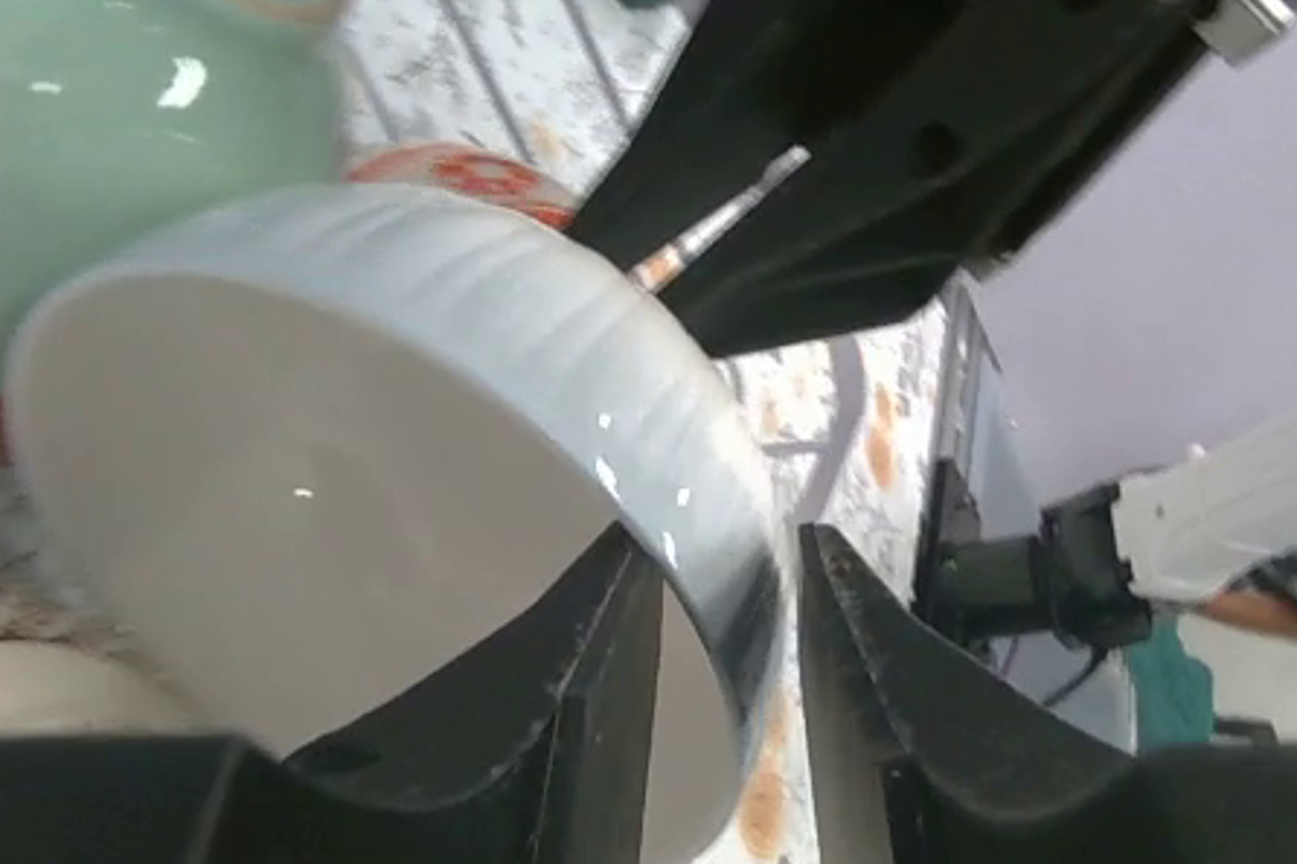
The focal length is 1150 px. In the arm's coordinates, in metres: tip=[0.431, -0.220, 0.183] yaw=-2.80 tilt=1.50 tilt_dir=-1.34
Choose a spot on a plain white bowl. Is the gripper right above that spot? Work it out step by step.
Plain white bowl: pixel (330, 423)
Going straight down, the gripper lands at: (333, 636)
Offset right in the picture ≈ -0.025 m
Offset up in the picture ≈ 0.019 m
Picture right, in the arm's axes = (cos(yaw), sin(yaw)) = (cos(-2.80), sin(-2.80)) = (-0.942, -0.335)
Picture up, in the arm's axes = (-sin(yaw), cos(yaw)) = (0.335, -0.942)
Move = offset right * picture right + offset up * picture up = -0.025 * (-0.942, -0.335) + 0.019 * (0.335, -0.942) = (0.030, -0.010) m
Goal = tip + move = (0.431, -0.220) + (0.030, -0.010) = (0.461, -0.230) m
Distance to move = sqrt(0.030^2 + (-0.010)^2) = 0.032 m
Lined up (within 0.02 m)? 0.032 >= 0.02, so no
